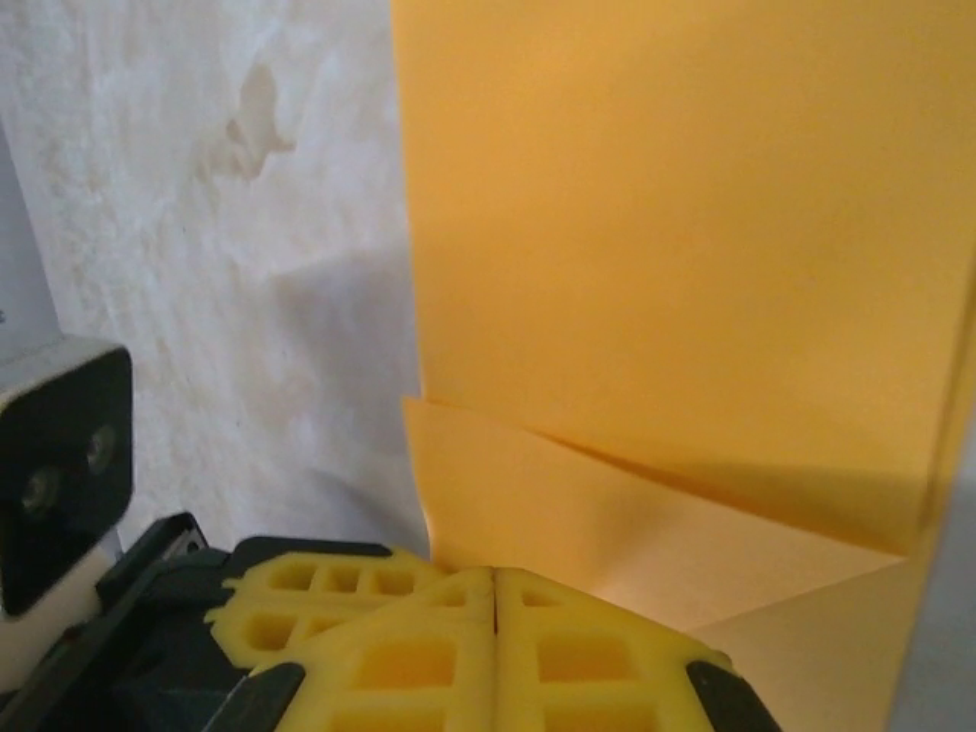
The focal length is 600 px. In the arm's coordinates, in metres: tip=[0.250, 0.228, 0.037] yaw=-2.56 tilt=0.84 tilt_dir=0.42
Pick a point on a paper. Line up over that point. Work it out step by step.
Paper: at (693, 214)
Spot straight below the gripper: (604, 529)
Error right in the image ≈ 0.012 m
Error up in the image ≈ 0.058 m
Image right, in the arm's axes = (cos(yaw), sin(yaw)) = (cos(-2.56), sin(-2.56)) = (-0.836, -0.549)
Image up, in the arm's axes = (-sin(yaw), cos(yaw)) = (0.549, -0.836)
Move = error right × image right + error up × image up = 0.012 × (-0.836, -0.549) + 0.058 × (0.549, -0.836) = (0.022, -0.055) m
Goal = tip + move = (0.250, 0.228) + (0.022, -0.055) = (0.272, 0.173) m
Length of the move = √(0.022² + (-0.055)²) = 0.059 m
Already lined up (within 0.02 m)? 0.059 ≥ 0.02, so no
